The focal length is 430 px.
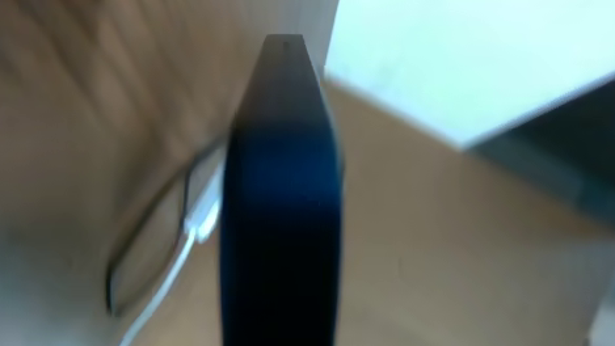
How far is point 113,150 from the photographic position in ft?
0.837

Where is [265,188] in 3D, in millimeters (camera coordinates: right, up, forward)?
(-5, -2, 48)

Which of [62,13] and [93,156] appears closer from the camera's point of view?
[62,13]

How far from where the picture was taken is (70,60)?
0.176 m

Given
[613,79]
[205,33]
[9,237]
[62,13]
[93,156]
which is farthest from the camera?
[613,79]

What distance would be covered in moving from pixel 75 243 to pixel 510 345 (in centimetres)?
95.0

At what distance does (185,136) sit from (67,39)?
20.4 cm

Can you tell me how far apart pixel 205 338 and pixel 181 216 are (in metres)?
0.527

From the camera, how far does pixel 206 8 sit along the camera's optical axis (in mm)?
274

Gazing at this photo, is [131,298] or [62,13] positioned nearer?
[62,13]

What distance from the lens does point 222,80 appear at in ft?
1.260

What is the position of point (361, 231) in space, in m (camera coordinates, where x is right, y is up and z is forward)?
(0.120, -0.134, 0.975)

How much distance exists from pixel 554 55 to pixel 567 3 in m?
0.100

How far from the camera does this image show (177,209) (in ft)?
1.545

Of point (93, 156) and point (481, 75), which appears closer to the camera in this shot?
point (93, 156)

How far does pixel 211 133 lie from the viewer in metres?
0.441

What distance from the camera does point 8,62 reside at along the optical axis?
145 millimetres

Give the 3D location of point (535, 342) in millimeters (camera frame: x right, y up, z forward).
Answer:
(495, -370, 932)

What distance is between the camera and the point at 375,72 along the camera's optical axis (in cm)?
88.9

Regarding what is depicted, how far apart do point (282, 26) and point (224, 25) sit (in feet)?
0.554

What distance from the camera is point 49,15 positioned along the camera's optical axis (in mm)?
152

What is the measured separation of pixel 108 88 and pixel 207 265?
78.2 centimetres

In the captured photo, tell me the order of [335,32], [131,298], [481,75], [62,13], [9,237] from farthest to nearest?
[335,32] → [481,75] → [131,298] → [9,237] → [62,13]
